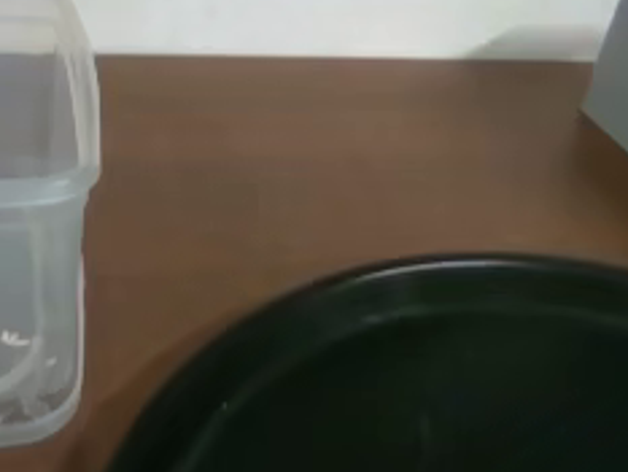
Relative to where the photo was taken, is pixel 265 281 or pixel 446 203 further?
pixel 446 203

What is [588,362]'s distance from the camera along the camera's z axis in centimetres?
39.4

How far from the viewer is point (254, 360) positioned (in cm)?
35.6

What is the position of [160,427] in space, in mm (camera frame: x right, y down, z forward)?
(-54, 67, 315)

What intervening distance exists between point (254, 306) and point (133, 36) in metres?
0.297

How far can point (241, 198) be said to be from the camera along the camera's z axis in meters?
0.482

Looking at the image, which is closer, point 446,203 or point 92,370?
point 92,370

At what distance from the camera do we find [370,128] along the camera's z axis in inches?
22.67

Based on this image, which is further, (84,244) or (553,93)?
(553,93)

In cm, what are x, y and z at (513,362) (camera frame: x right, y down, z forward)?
(8.8, 5.5, 38.8)

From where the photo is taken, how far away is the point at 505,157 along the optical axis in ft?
1.846

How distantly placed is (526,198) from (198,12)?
272mm

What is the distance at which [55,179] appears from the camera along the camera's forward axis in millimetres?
254

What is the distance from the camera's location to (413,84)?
64.6cm

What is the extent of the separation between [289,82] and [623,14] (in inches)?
9.35

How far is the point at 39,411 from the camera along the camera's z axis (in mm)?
313

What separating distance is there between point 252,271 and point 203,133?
14.3cm

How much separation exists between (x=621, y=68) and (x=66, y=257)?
45.7 cm

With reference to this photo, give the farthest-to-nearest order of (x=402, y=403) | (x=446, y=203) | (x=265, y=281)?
(x=446, y=203)
(x=265, y=281)
(x=402, y=403)

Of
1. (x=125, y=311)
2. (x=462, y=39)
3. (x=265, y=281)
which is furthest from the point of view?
(x=462, y=39)

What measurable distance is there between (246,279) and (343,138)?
16.5 cm

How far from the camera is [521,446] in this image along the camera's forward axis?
348 mm

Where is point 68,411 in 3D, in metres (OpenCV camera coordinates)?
(-0.088, 0.063, 0.320)
